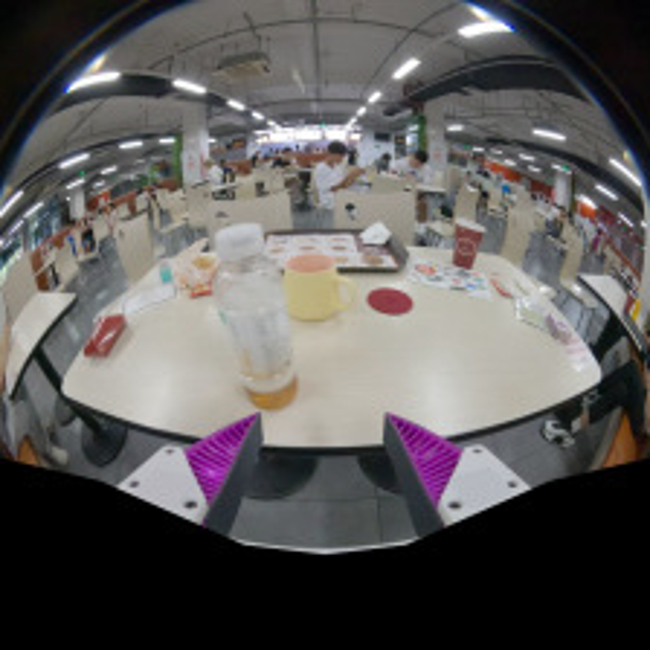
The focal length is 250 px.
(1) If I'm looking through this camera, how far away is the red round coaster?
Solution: The depth is 18.4 in.
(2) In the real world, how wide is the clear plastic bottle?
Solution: Something like 2.1 in.
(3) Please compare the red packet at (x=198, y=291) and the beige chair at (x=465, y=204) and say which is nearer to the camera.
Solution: The red packet is the nearer one.
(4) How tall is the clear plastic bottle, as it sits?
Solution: I'd say 8.1 in.
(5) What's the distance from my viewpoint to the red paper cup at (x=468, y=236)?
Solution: Depth: 21.7 in.
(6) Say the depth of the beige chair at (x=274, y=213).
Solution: That's 35.3 in.
